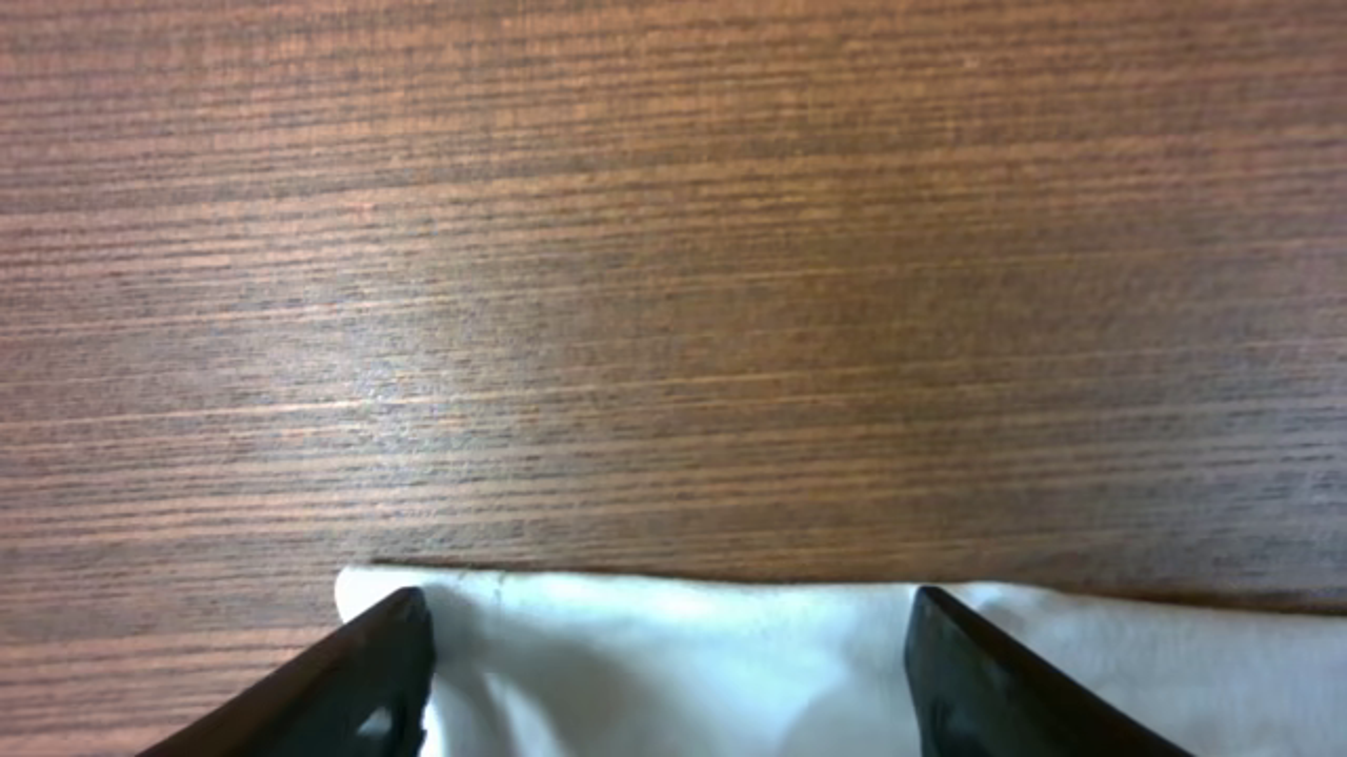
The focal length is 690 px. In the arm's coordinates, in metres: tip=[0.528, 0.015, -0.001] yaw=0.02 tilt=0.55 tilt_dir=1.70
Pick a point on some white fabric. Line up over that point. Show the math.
White fabric: pixel (605, 665)
Spot straight below the gripper: (672, 607)
Gap right in the picture ≈ -0.010 m
Gap up in the picture ≈ -0.009 m
Picture right, in the arm's axes = (cos(yaw), sin(yaw)) = (cos(0.02), sin(0.02)) = (1.000, 0.020)
Picture up, in the arm's axes = (-sin(yaw), cos(yaw)) = (-0.020, 1.000)
Move = gap right × picture right + gap up × picture up = -0.010 × (1.000, 0.020) + (-0.009) × (-0.020, 1.000) = (-0.010, -0.009) m
Goal = tip + move = (0.528, 0.015) + (-0.010, -0.009) = (0.518, 0.006) m
Distance to move = √((-0.010)² + (-0.009)²) = 0.013 m
Lined up to begin with (within 0.02 m)? 0.013 < 0.02, so yes
